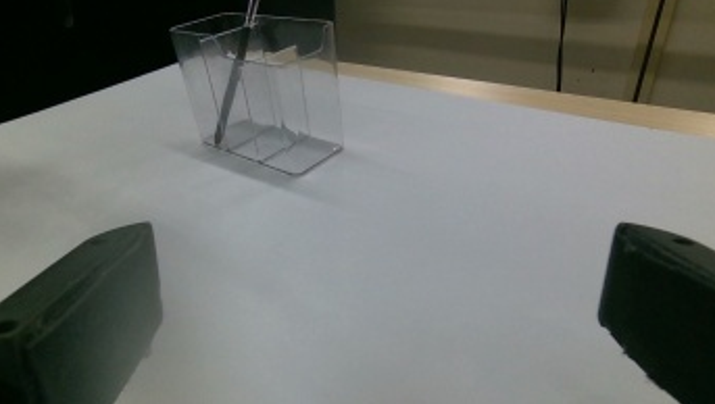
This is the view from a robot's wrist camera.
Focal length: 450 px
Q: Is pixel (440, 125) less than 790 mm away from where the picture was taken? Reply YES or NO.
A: YES
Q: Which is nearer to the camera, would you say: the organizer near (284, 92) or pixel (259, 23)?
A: It looks like the organizer near (284, 92) is nearer.
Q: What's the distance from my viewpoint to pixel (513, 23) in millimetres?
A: It's 1408 mm away.
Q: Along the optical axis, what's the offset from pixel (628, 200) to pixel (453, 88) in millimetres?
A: 243 mm.
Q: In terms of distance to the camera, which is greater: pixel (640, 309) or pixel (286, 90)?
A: Pixel (286, 90) is further away.
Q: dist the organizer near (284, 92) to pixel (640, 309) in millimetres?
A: 267 mm
